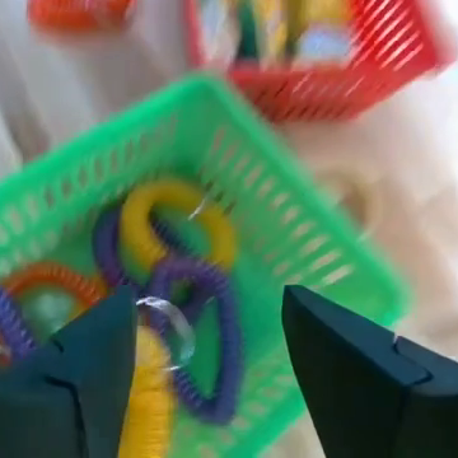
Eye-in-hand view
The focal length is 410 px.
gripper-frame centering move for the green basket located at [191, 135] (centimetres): left by 0.6; up by 3.2
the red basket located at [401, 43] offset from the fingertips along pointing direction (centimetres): 12.0
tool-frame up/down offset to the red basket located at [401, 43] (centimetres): up by 7.0
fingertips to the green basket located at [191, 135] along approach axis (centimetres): 8.0
